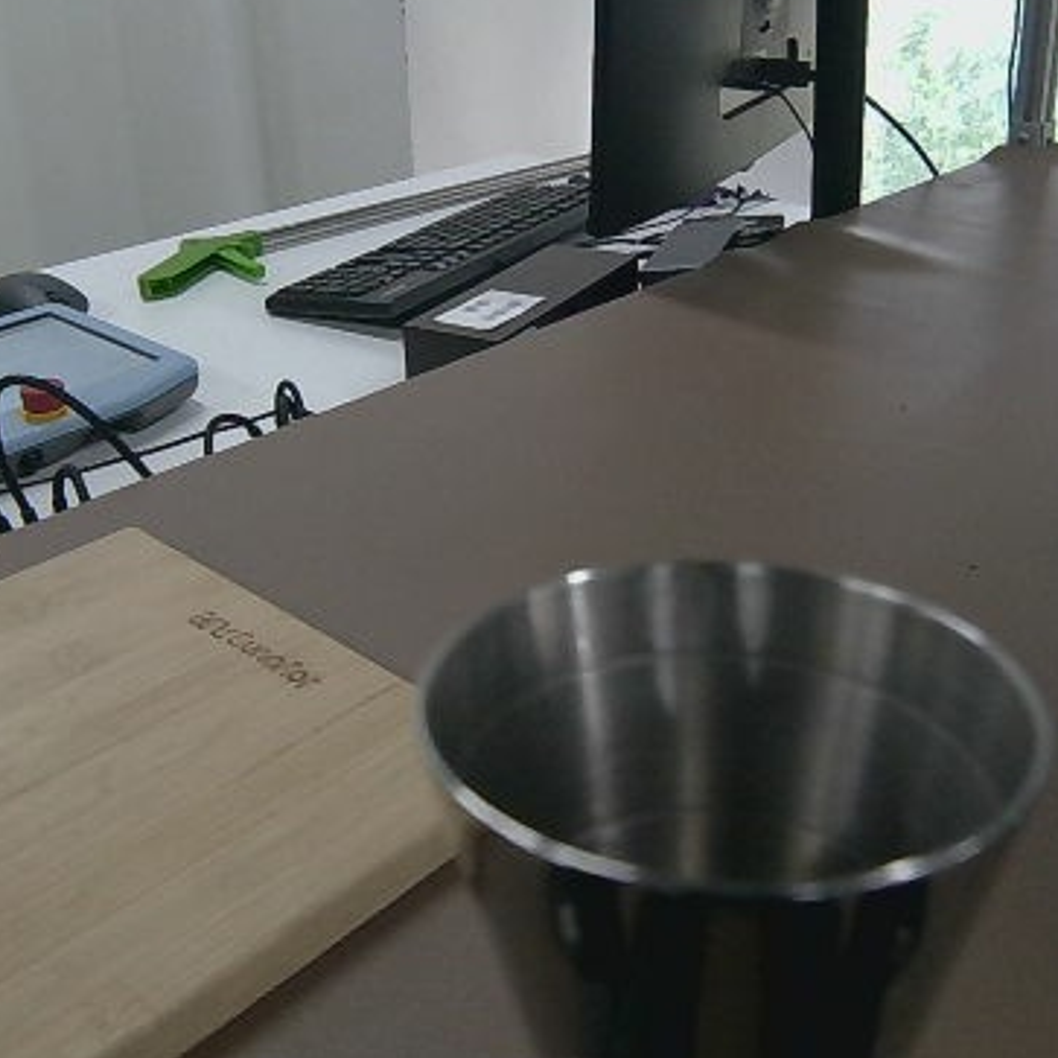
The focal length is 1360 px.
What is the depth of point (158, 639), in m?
0.498
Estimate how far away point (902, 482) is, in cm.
64.8
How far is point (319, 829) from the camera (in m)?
0.403
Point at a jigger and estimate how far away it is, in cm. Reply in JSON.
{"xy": [741, 788], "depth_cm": 17.2}
